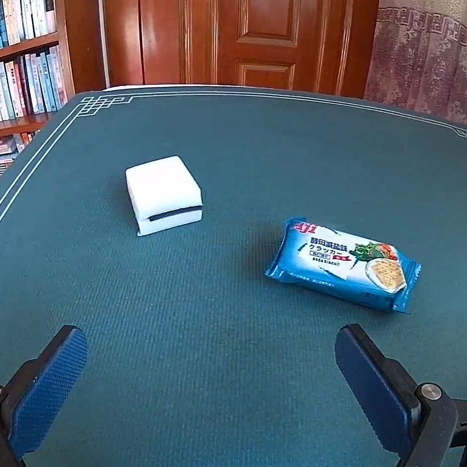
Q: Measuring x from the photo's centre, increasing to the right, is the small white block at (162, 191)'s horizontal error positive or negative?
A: Negative
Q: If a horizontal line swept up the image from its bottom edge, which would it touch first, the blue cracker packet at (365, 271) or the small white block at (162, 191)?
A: The blue cracker packet
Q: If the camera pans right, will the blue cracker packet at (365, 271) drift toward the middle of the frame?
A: Yes
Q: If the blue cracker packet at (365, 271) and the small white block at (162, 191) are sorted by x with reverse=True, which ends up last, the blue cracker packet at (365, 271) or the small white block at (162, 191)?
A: The small white block
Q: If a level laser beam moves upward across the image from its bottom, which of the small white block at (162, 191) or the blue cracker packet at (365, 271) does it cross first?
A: The blue cracker packet
